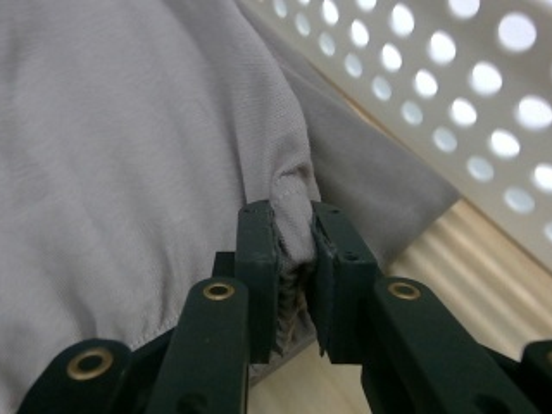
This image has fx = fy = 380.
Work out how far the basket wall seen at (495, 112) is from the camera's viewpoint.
4.3 inches
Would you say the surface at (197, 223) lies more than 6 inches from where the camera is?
nope
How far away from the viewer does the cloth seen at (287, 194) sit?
3.7 inches
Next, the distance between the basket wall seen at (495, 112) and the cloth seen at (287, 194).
2.6 inches
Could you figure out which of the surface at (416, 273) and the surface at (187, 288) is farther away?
the surface at (416, 273)
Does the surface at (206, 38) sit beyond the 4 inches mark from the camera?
yep
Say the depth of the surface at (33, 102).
5.6 inches
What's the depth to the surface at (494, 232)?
5.6 inches
